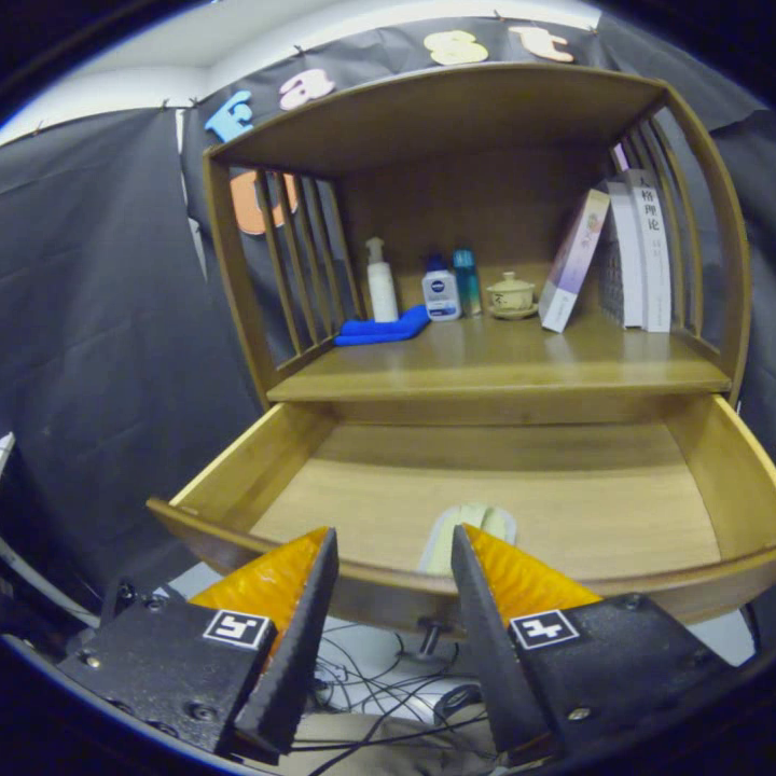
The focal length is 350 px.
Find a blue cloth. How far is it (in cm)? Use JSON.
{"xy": [361, 332], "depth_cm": 57.2}
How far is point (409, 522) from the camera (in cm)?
32.8
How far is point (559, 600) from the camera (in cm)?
7.8
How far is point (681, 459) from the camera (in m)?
0.299
